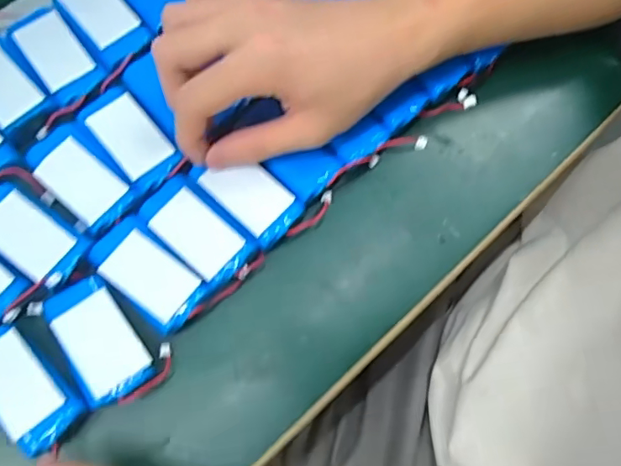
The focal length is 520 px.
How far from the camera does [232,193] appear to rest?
0.314m

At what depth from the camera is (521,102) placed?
35.9 centimetres

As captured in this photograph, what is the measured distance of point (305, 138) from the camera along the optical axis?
301mm

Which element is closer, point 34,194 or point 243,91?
point 243,91

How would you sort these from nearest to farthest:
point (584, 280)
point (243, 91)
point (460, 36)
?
point (243, 91) → point (460, 36) → point (584, 280)

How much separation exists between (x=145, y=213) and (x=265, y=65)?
115 millimetres

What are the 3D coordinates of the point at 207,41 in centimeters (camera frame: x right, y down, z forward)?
(-5.3, -9.9, 28.1)

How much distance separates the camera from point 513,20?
310 mm

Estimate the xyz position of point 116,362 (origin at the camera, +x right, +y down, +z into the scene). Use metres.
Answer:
(-0.142, 0.095, 0.386)

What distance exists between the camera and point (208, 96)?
0.275 meters

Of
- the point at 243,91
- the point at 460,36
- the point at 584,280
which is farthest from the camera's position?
the point at 584,280

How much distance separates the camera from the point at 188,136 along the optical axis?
0.297 meters

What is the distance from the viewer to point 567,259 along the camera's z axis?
0.349 meters

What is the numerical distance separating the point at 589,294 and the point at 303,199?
19.5 centimetres

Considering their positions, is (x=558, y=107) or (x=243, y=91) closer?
(x=243, y=91)

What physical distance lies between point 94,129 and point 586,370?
1.115 feet

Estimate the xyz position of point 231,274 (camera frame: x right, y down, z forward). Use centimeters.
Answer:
(-4.6, 2.5, 30.5)

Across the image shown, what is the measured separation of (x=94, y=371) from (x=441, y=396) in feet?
0.885

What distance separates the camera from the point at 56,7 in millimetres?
357

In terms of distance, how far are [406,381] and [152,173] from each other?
0.916 feet

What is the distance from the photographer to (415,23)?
0.953ft

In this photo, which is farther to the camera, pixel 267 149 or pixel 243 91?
pixel 267 149

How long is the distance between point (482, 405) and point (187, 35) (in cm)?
32.0
